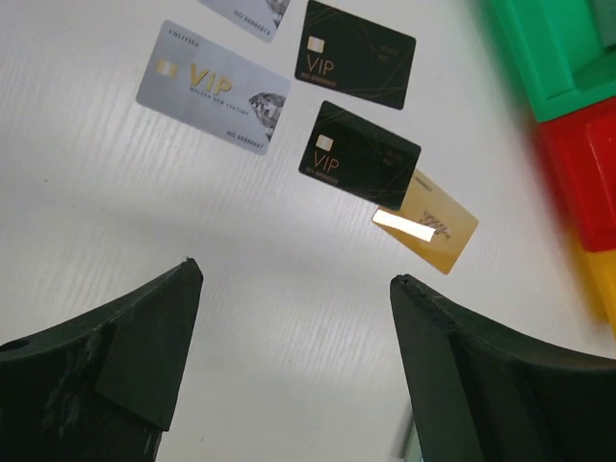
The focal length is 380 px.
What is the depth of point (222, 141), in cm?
24.5
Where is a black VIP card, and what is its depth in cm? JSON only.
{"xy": [351, 154], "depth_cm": 27.2}
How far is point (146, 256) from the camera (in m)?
0.239
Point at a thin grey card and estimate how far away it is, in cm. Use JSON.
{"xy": [257, 16], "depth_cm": 24.2}
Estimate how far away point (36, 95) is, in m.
0.211
